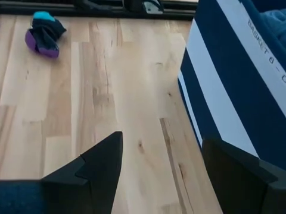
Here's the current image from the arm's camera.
Nearer to camera: the bin at (234, 89), or the point at (179, 15)?
bin at (234, 89)
Nearer to camera: the point at (86, 32), or the point at (108, 170)?
point at (108, 170)
Nearer to camera: the point at (30, 83), or the point at (259, 152)?
point at (259, 152)
Nearer to camera: the point at (25, 181), or the point at (71, 163)?
point at (25, 181)
From the point at (71, 163), how far is the bin at (234, 89) in inches? A rough figure will do. Just the number.
9
how far is it the point at (179, 15) to the point at (25, 181)
Use inches. A rough figure will do. Just the number.
25
